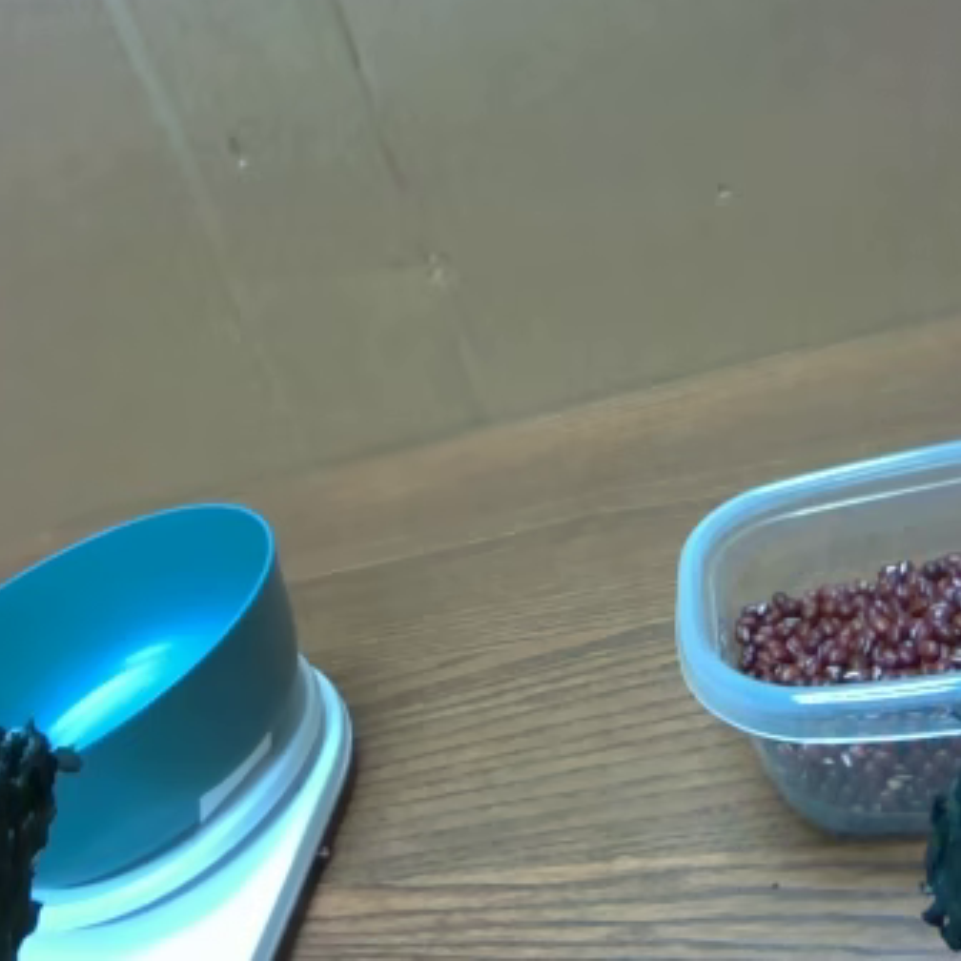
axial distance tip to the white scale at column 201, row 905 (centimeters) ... 15
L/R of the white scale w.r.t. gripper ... left
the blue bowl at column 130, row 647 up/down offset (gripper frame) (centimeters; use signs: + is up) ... -19
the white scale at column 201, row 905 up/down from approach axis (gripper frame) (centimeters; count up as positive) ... -20
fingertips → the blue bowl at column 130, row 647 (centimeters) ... 37
